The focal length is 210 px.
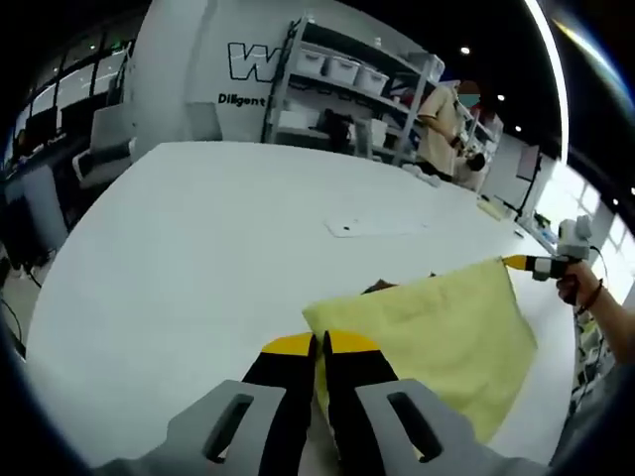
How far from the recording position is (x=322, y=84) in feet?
6.064

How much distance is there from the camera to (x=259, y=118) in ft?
6.601

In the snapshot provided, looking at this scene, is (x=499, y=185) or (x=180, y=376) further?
(x=499, y=185)

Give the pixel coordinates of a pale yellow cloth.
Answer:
(447,317)

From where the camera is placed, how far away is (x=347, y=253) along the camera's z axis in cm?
29.4

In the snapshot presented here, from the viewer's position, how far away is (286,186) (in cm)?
43.5

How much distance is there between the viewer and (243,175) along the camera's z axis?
1.447 feet

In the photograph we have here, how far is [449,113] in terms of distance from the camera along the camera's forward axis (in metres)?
1.112

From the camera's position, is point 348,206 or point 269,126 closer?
point 348,206

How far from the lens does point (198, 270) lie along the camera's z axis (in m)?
0.200

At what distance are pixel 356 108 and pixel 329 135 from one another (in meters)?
0.952

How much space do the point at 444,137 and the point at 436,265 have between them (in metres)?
1.325

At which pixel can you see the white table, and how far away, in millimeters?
(198,257), 215 millimeters

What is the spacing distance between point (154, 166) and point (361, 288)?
55.7cm

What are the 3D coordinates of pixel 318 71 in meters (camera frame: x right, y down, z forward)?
(-0.029, -1.517, 1.485)

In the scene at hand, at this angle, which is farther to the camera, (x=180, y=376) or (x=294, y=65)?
(x=294, y=65)

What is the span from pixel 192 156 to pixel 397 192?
62.7 cm

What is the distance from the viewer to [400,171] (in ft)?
3.243

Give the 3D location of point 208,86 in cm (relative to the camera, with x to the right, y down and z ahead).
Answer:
(-118.5, -158.1, 153.7)

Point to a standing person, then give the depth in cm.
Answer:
(443, 125), 116.3 cm
